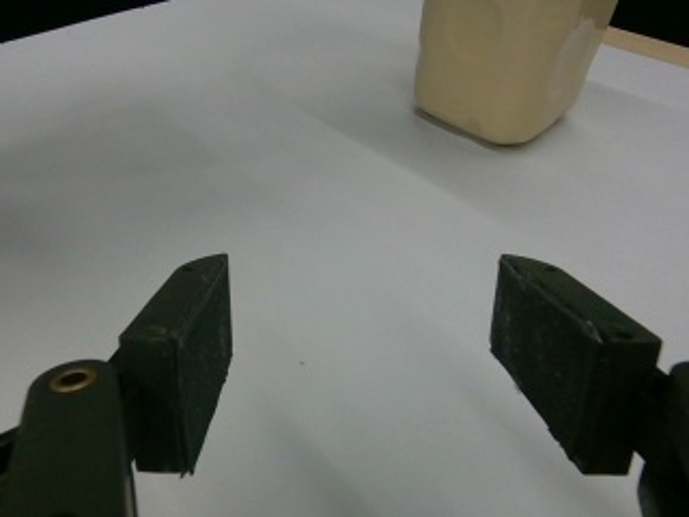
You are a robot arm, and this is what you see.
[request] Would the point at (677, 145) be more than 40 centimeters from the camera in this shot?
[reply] No.
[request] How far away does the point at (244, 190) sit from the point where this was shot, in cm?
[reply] That's 24.5 centimeters.
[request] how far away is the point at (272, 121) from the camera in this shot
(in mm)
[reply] Roughly 294 millimeters from the viewpoint.
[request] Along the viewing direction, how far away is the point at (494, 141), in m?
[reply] Approximately 0.267 meters.
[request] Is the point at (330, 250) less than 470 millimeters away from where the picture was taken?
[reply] Yes.
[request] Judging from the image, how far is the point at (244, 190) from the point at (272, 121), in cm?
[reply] Around 7.0 centimeters.
